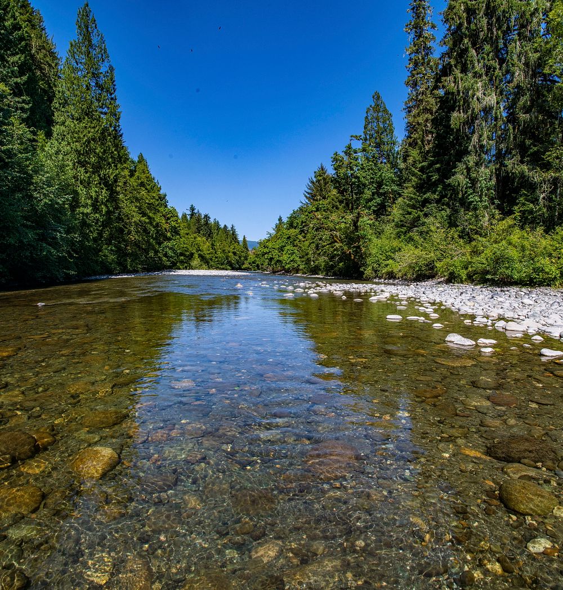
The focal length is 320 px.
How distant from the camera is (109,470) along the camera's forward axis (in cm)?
244

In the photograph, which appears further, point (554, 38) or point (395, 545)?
point (554, 38)

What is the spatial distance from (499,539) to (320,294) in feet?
46.1

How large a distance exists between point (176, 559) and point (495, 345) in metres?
6.10

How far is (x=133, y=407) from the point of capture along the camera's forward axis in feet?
11.4

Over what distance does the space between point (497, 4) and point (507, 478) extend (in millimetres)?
29389

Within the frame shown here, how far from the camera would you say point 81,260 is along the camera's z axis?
25.4m

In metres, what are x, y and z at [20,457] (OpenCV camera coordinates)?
(-2.06, 1.28, 2.55)

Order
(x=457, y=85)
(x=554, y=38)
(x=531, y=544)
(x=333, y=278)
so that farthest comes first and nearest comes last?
(x=333, y=278)
(x=457, y=85)
(x=554, y=38)
(x=531, y=544)

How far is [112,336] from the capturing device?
6621mm

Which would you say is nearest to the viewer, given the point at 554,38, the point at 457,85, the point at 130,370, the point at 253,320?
the point at 130,370

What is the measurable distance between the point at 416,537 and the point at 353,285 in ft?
63.7

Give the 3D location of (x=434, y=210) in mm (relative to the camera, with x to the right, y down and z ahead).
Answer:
(11729, -6459, 24719)

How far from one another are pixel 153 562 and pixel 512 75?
28.3 metres

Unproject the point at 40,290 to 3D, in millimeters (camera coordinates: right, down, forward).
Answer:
(-11954, -238, 16000)

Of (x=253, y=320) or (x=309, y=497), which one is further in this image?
(x=253, y=320)

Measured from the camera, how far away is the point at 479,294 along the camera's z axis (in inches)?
487

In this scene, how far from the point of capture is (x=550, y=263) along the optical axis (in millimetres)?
13016

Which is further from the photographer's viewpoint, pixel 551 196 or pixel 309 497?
pixel 551 196

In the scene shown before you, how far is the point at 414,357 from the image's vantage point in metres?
5.30

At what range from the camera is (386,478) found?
238 cm

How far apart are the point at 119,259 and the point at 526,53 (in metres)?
36.5

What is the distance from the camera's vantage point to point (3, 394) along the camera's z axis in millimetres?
3697
